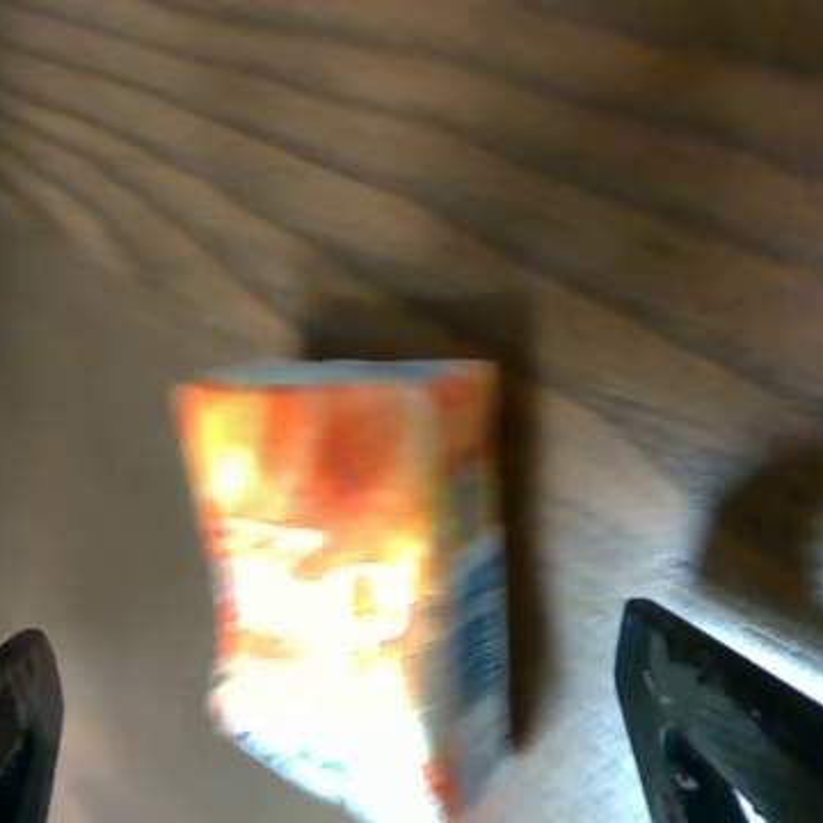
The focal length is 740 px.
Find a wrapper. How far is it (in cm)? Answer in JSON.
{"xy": [339, 449], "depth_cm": 11.0}
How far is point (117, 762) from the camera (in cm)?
26.3
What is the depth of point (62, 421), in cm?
24.5
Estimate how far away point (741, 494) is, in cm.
9.6
